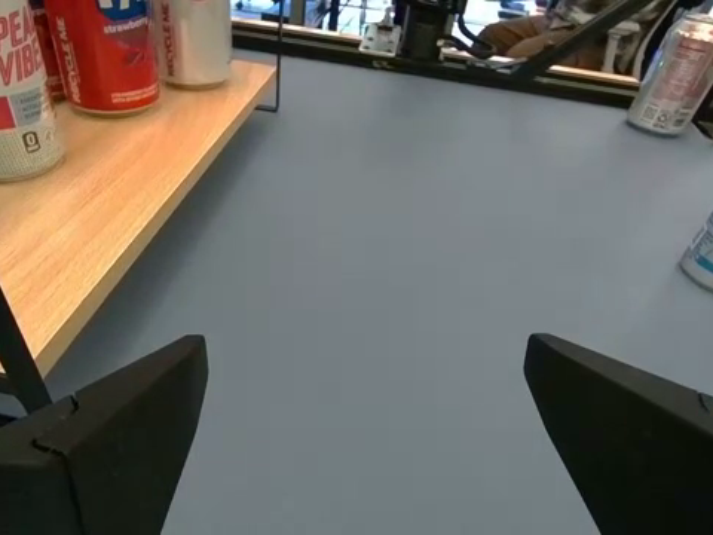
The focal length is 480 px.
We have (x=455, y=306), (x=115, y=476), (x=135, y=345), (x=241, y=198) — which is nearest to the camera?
(x=115, y=476)

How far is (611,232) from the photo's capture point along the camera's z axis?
0.409 m

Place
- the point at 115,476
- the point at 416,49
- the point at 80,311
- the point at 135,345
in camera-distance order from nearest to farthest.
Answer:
the point at 115,476, the point at 80,311, the point at 135,345, the point at 416,49

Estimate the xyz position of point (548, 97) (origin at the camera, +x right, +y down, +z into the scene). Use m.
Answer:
(0.266, -0.237, 0.688)

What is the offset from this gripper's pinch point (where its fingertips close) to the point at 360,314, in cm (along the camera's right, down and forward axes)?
(-0.1, 0.8, 17.7)

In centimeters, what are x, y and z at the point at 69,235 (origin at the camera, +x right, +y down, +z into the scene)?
(-14.4, -1.6, 23.0)

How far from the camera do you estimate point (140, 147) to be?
0.315 metres

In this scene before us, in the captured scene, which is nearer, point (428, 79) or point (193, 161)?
point (193, 161)

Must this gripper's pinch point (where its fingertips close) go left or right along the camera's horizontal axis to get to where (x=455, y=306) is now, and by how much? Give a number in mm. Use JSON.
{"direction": "right", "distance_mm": 59}

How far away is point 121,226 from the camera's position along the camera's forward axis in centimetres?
24.3

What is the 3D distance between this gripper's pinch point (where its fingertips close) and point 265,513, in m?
0.113

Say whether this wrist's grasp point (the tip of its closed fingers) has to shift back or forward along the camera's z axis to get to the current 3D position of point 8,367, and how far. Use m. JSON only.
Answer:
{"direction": "forward", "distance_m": 0.045}

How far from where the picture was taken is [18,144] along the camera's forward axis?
25.1 centimetres

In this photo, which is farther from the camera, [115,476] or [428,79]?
[428,79]

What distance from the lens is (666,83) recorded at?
0.578 meters

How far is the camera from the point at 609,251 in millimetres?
385

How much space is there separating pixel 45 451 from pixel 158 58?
1.371 ft

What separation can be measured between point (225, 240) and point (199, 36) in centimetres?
17.9

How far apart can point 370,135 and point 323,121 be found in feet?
0.183

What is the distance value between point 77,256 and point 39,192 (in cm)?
6.8

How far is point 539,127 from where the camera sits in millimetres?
582

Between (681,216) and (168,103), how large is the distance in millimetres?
455

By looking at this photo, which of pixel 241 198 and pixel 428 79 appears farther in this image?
pixel 428 79

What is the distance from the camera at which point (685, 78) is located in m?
0.566

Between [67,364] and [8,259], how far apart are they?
0.057 metres

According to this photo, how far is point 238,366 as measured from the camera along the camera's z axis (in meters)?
0.241

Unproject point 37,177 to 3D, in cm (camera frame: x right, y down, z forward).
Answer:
(-18.7, -5.3, 26.8)
